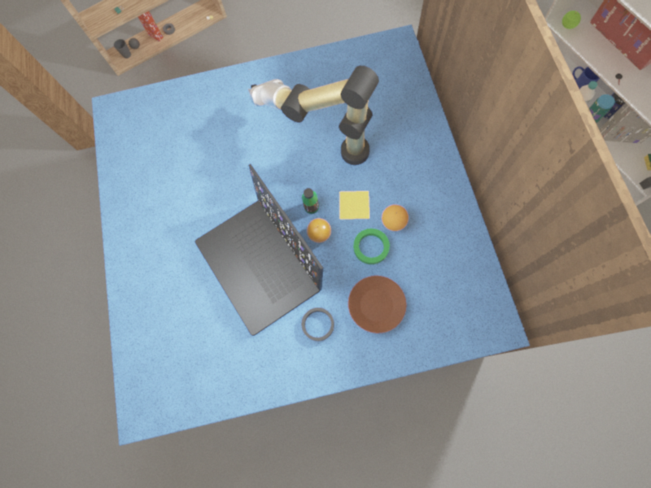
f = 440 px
Input: If I'm looking through this camera, how far away is the plate at (x=377, y=304) (m)? Number only.
Output: 1.30
Input: Compute the norm of the vector from the laptop at (x=261, y=261) to the plate at (x=377, y=304). [m] Number only.
Output: 0.37
Input: From where this photo was taken, how far away is the bottle at (x=310, y=201) (m)? Number only.
Output: 1.31
Input: What's the camera depth reading for the laptop at (x=261, y=261) (m)? Number only.
Output: 1.34
Input: Give the depth of the point at (x=250, y=215) relative to the camera. [m] Number only.
Output: 1.39
Input: Check which of the point at (x=265, y=171) and the point at (x=96, y=458) is farther from the camera.
Output: point at (x=96, y=458)
